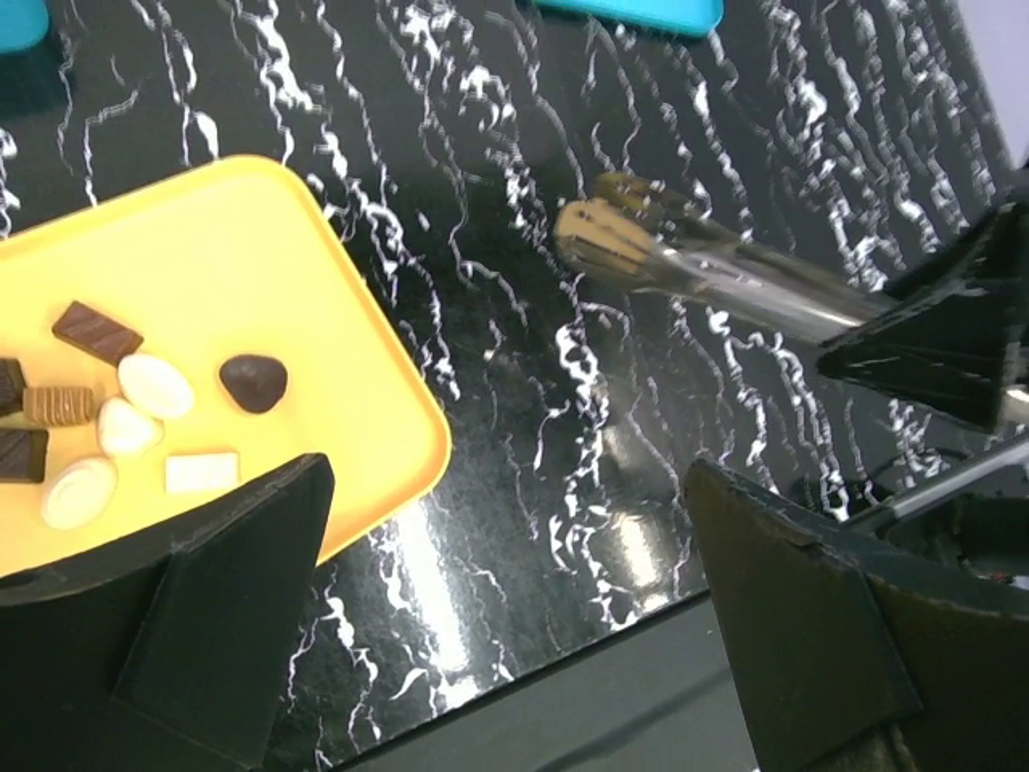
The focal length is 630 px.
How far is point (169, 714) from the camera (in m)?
0.081
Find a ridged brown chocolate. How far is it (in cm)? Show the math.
Position in the image: (52, 406)
Opposite edges: (58, 386), (58, 427)
Size in the image = 427 - 386 = 41 px
Physical size ≈ 1.9 cm
Depth = focal length * physical size / size in the image = 630 * 1.9 / 41 = 29.2 cm
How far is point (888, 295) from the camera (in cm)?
30.3
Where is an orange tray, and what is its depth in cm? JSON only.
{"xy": [219, 261], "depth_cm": 35.1}
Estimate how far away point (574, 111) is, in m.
0.459
